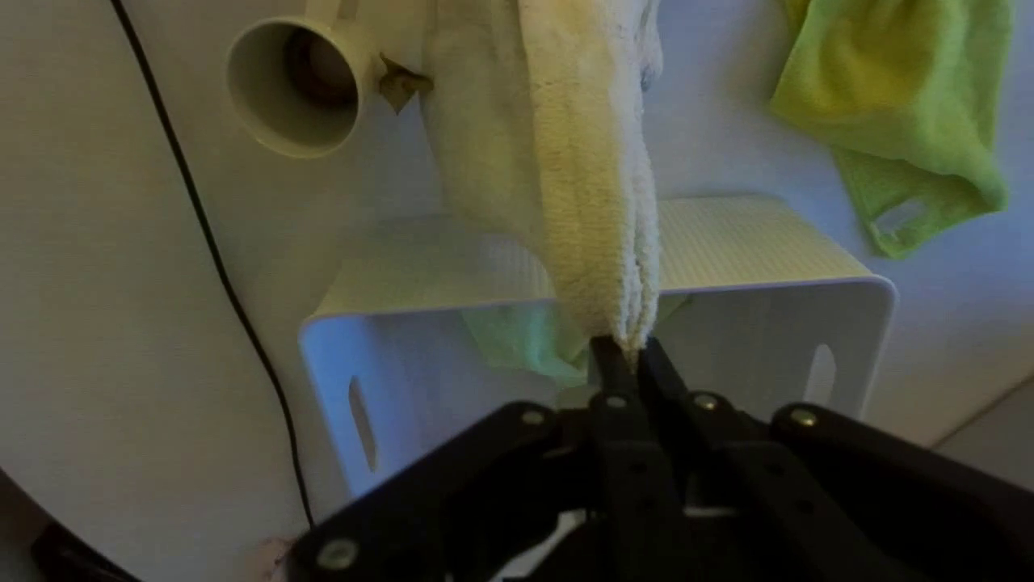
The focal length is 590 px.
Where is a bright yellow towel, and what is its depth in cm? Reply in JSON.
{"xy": [897, 90], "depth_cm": 40.4}
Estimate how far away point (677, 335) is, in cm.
56.7
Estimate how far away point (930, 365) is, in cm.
59.9
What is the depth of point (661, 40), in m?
0.439
